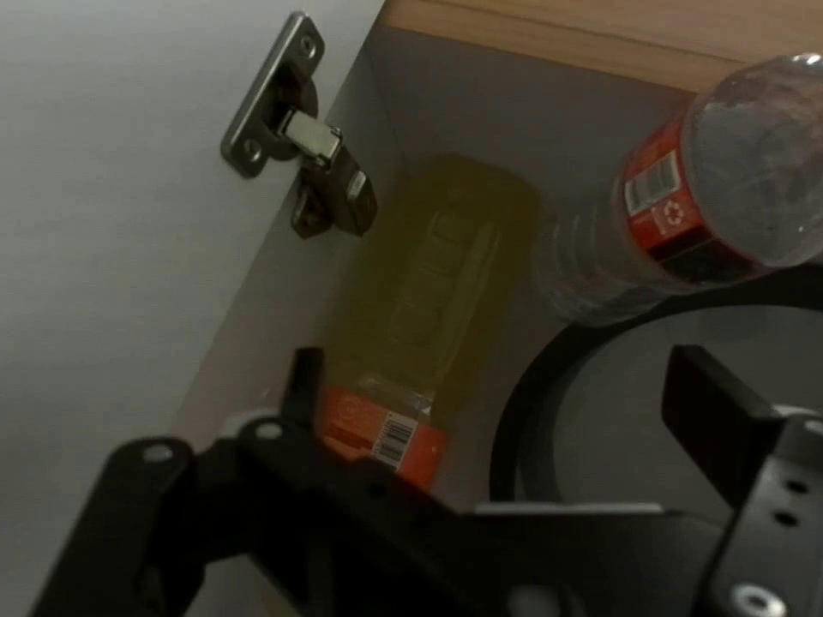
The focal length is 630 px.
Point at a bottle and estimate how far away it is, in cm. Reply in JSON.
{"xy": [440, 264], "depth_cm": 34.9}
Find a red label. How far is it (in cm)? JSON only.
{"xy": [363, 429], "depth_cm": 31.9}
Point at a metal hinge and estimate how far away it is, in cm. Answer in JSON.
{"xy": [276, 129], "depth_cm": 24.7}
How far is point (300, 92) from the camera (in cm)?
24.5
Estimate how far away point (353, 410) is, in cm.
32.2
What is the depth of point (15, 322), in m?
0.177
